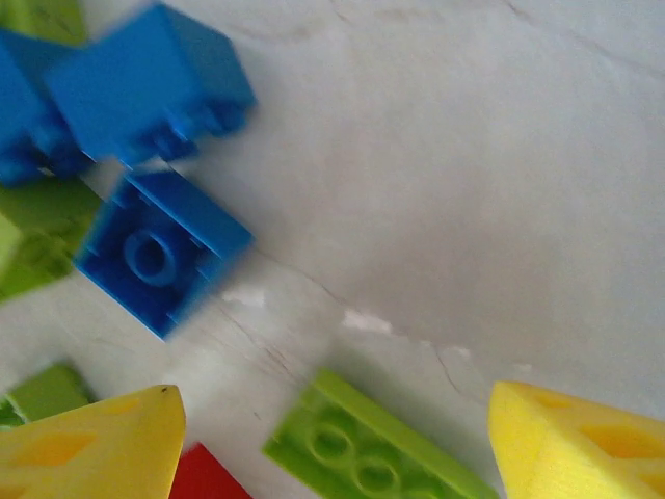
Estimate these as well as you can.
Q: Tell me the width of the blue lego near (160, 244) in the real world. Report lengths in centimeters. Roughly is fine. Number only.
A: 3
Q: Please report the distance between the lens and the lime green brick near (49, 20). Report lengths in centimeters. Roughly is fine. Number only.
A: 10
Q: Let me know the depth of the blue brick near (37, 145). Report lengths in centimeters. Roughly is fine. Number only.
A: 10
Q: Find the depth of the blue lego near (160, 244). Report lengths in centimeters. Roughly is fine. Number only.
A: 11
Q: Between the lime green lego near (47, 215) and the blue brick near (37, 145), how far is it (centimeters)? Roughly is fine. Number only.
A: 2
